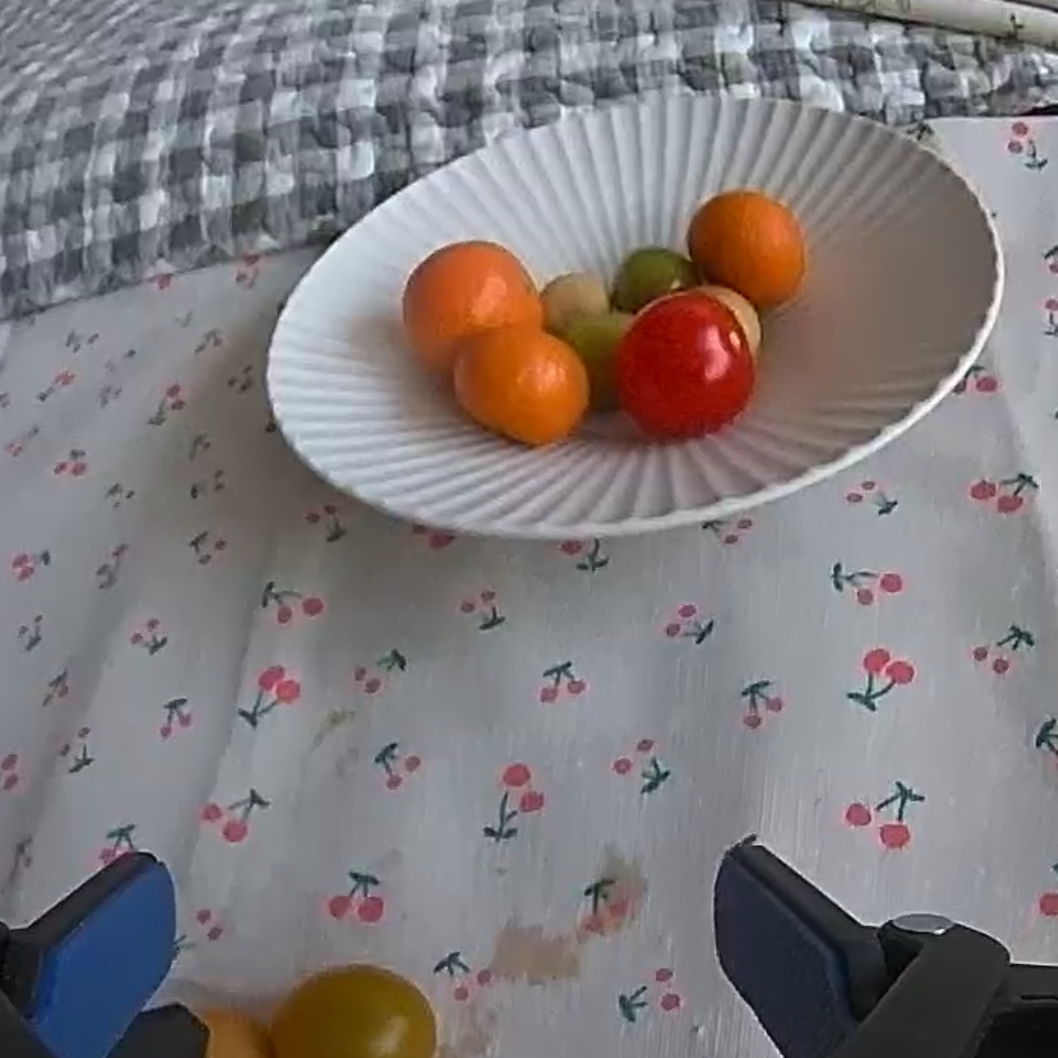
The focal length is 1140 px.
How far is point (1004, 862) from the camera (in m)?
0.207
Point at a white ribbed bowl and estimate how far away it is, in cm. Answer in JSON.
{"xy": [897, 304], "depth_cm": 29.1}
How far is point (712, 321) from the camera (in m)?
0.284
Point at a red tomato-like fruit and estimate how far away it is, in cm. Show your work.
Location: (686, 372)
Edges: (617, 392), (748, 340)
Span in the image = √((748 - 617)² + (392 - 340)²) = 141 px
True span ≈ 3.8 cm
Depth = focal length × true span / span in the image = 1140 × 3.8 / 141 = 30.7 cm
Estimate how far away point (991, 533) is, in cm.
26.3
